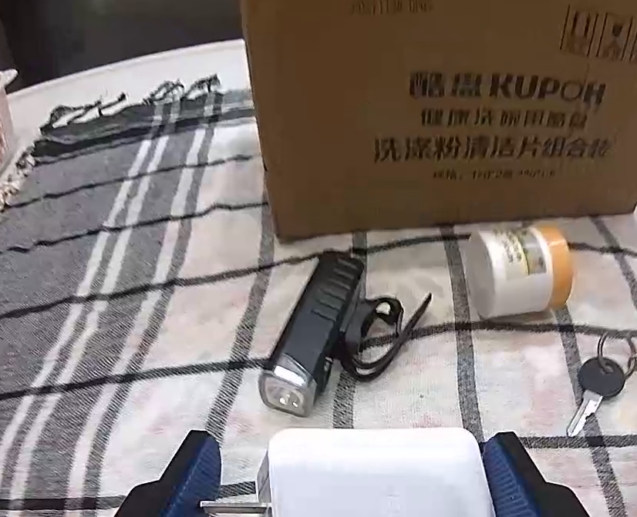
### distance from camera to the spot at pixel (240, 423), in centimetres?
18.3 centimetres

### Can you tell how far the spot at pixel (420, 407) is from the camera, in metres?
0.181 metres

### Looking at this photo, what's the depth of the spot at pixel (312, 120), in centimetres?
20.4 centimetres

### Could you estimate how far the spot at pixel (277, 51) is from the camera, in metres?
0.179 metres

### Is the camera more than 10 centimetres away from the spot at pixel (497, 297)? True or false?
true

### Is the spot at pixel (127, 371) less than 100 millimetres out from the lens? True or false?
false

